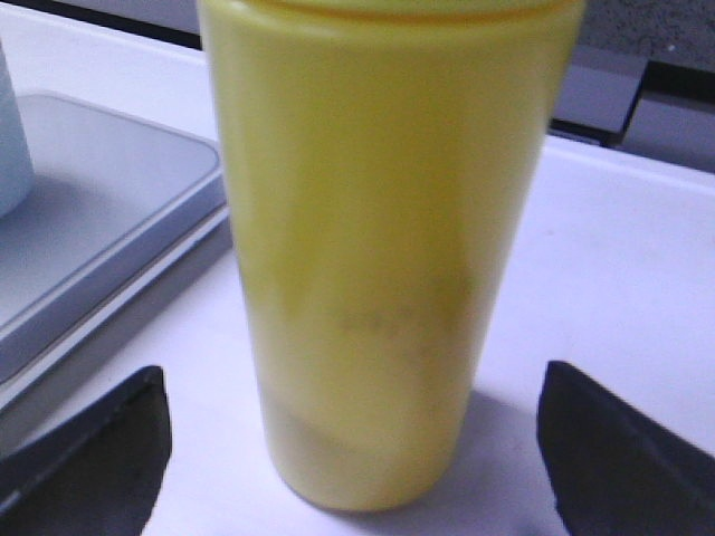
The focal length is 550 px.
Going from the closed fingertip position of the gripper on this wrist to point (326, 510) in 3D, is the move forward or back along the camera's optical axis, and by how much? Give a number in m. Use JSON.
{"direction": "forward", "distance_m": 0.048}

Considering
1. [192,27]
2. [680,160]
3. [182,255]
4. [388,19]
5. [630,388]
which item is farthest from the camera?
[192,27]

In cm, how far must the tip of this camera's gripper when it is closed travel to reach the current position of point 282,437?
4.3

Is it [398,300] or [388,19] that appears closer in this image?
[388,19]

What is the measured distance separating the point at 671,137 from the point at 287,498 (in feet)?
0.973

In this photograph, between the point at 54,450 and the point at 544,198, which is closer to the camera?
the point at 54,450

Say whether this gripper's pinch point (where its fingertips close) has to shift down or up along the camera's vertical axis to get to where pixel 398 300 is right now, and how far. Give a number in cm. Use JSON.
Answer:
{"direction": "up", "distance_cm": 2.3}

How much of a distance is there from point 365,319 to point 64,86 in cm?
36.4

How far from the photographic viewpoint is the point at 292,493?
0.550 ft

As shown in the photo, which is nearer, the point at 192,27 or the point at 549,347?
the point at 549,347

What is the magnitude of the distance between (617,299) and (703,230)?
7.8 cm

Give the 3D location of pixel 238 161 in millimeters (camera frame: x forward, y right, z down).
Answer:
(94, -20, -16)

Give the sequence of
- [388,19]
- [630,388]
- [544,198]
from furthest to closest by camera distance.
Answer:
1. [544,198]
2. [630,388]
3. [388,19]

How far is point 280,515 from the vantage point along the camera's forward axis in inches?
6.41

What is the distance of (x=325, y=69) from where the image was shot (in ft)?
0.247

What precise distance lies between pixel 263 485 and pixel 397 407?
0.202 feet

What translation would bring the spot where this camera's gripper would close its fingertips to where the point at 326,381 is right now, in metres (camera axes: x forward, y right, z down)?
(0.006, -0.009, -0.004)

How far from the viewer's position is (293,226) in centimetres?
9.3

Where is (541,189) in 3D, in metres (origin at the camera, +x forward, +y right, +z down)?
(0.300, 0.102, -0.036)

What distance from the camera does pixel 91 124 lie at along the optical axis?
268 millimetres

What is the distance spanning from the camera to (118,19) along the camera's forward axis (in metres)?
0.475

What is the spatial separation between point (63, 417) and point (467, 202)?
0.534 ft

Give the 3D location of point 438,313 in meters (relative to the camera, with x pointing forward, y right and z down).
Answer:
(0.114, 0.018, 0.012)

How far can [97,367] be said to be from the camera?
203mm

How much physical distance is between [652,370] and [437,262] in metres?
0.148

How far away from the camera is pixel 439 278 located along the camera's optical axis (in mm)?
107

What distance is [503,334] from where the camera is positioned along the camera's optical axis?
0.722 ft
